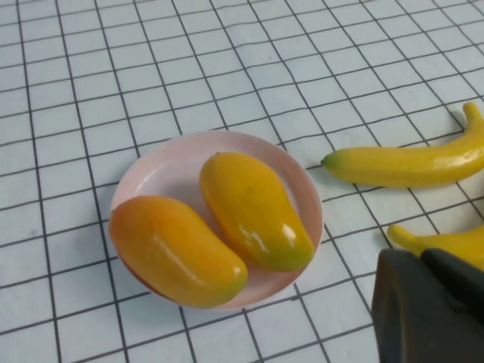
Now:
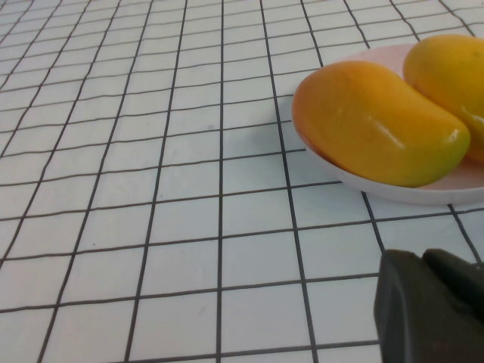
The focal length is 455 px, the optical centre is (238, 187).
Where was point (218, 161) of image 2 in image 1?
[47, 277]
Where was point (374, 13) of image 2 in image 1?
[178, 69]
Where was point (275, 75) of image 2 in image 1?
[91, 156]
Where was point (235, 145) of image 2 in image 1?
[61, 255]
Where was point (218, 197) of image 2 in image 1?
[52, 321]
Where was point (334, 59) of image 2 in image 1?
[145, 133]
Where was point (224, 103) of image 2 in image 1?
[43, 198]
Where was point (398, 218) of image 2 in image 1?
[205, 324]
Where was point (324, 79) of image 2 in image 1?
[134, 218]
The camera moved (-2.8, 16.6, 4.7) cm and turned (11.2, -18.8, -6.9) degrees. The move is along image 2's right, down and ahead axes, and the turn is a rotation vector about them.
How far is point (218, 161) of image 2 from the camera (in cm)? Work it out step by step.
Same point in image 1: (47, 277)
Lens distortion: small
Without the rotation = (47, 277) rotated by (-11.2, 18.8, 6.9) degrees = (187, 348)
Shift in y = 348 - 161 = 187 px
Pixels from centre = 348 - 187 = 161 px
Depth = (focal length * move down - pixels from centre * move ahead) / shift = (455 * 16.6 - 161 * 4.7) / 187 = (7553 - 756.7) / 187 = 6796.3 / 187 = 36.3 cm
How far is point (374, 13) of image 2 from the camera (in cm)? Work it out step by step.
Same point in image 1: (178, 69)
Lens distortion: small
Without the rotation = (178, 69) rotated by (-11.2, 18.8, 6.9) degrees = (338, 163)
Shift in y = 163 - 13 = 150 px
Pixels from centre = 163 - 187 = -24 px
Depth = (focal length * move down - pixels from centre * move ahead) / shift = (455 * 16.6 - (-24) * 4.7) / 150 = (7553 - (-112.8)) / 150 = 7665.8 / 150 = 51.1 cm
